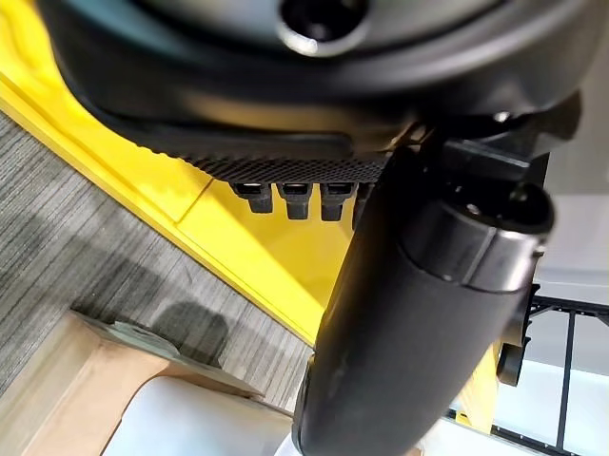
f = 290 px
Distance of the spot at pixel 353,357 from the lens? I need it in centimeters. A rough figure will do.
The spot at pixel 353,357 sits about 7 cm away.
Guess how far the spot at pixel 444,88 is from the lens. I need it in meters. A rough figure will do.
It's about 0.05 m away.
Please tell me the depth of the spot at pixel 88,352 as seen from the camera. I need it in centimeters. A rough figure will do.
That's 41 cm.
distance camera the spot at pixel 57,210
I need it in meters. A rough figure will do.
0.48 m or so.
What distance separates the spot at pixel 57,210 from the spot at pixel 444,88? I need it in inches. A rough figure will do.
It's about 25 in.
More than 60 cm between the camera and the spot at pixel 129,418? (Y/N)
N.
